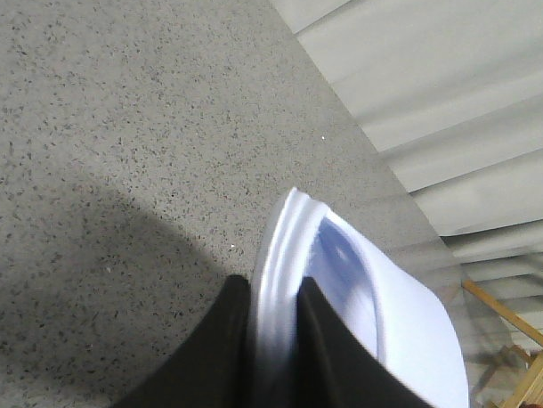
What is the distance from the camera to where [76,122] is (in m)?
0.249

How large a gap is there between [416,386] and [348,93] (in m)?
0.544

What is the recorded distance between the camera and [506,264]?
100.5 centimetres

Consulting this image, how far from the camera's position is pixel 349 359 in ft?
0.256

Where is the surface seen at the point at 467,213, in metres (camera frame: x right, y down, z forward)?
(0.367, 0.017, 0.827)

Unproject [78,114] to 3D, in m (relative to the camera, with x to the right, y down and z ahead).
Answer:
(-0.110, -0.051, 0.251)

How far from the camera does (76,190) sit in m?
0.239

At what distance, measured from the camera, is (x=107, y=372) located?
23.1 cm

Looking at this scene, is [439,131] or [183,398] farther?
[439,131]

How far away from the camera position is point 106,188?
10.05 inches

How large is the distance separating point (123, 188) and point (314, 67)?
373mm

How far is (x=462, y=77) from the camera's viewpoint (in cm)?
58.4

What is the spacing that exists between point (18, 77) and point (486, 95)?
56.1cm

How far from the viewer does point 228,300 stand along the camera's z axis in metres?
0.097

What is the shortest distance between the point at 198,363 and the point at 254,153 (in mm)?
327

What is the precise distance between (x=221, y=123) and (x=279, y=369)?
292mm

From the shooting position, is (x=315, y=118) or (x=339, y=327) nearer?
(x=339, y=327)

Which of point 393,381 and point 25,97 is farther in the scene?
point 25,97

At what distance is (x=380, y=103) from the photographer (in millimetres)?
635

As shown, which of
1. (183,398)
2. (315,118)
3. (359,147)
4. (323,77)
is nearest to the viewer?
(183,398)

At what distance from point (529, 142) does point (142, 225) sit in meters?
0.604

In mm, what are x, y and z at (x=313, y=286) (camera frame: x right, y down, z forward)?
(10, 20, 107)

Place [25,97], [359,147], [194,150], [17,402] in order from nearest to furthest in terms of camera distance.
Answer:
[17,402], [25,97], [194,150], [359,147]
